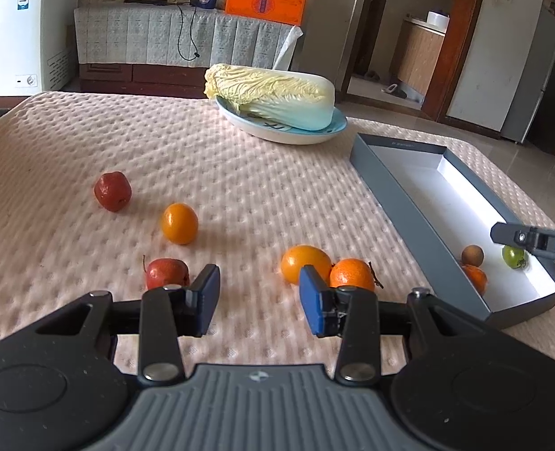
How much farther off is the plate @ (284,134) than the red fruit @ (166,272)? 21.9 centimeters
distance camera the box @ (403,192) 34.7 centimeters
Compute the depth of the napa cabbage @ (270,95) in camera coordinates. 46.4 centimeters
Any idea how far the plate @ (284,134) is from the red fruit @ (166,272)? 28.2 centimeters
